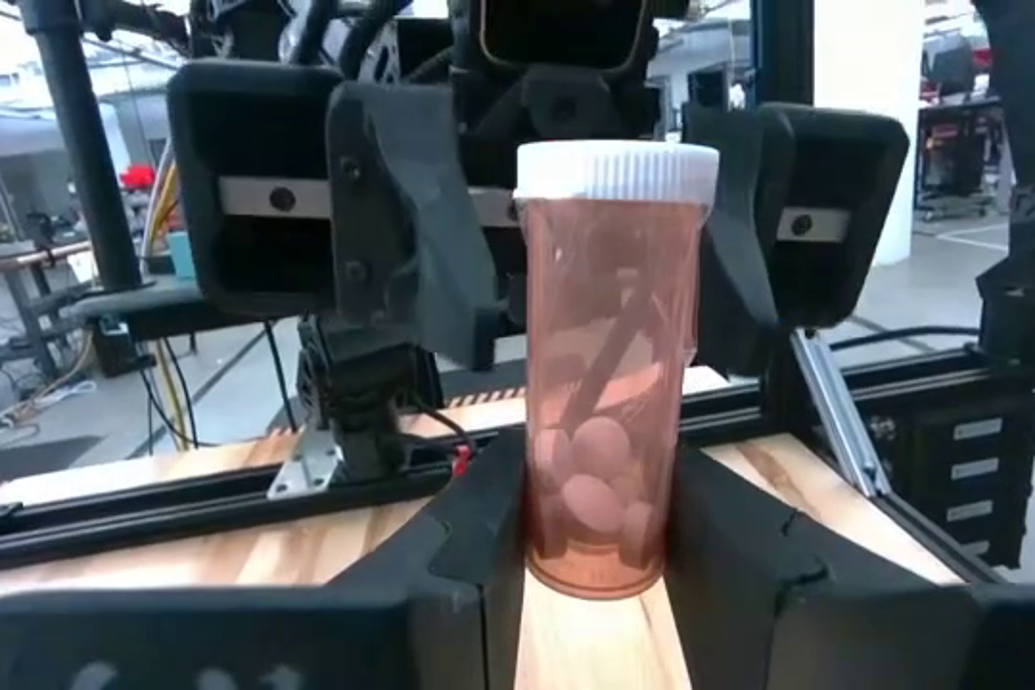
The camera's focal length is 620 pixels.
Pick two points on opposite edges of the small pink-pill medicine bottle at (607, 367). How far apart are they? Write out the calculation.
Physical size ≈ 6.2 cm
Edge pixels: (597, 596), (618, 141)
Size in the image = √((618 − 597)² + (596 − 141)²) = 455 px
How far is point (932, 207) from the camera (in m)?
4.865
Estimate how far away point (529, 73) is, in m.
0.168
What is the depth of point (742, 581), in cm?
6.7
